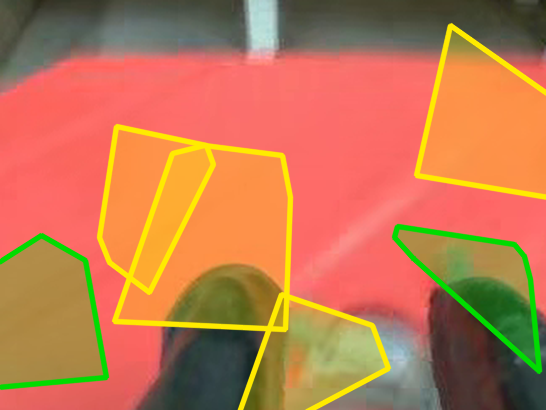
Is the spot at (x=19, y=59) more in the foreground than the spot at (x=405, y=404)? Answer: no
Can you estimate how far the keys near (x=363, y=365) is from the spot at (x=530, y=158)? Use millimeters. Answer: 98 mm
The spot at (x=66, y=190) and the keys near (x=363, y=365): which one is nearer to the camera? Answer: the keys near (x=363, y=365)
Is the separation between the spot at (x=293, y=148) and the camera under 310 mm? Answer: yes
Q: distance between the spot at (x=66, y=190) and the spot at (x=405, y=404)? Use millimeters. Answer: 121 mm
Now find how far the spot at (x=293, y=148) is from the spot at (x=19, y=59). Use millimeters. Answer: 868 mm
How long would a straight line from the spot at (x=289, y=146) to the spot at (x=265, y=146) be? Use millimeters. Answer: 8 mm
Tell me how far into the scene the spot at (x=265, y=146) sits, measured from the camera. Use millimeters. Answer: 223 mm
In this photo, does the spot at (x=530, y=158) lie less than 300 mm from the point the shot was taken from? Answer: yes
